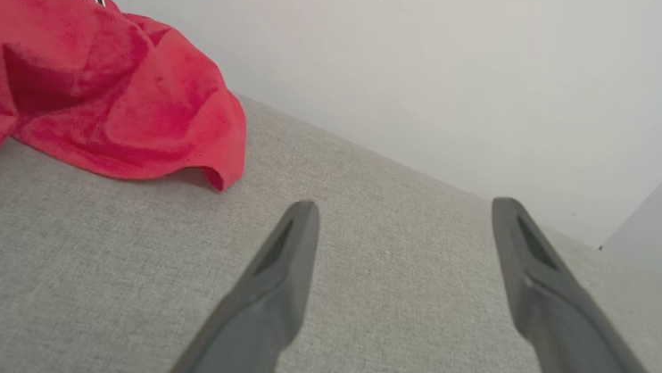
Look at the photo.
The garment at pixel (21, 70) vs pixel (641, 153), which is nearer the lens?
the garment at pixel (21, 70)
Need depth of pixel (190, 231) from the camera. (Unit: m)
about 0.27 m
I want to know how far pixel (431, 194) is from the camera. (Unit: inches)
about 16 in
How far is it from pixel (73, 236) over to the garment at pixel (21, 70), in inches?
about 3 in
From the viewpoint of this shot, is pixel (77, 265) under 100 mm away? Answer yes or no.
no
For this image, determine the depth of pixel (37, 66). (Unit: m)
about 0.25 m
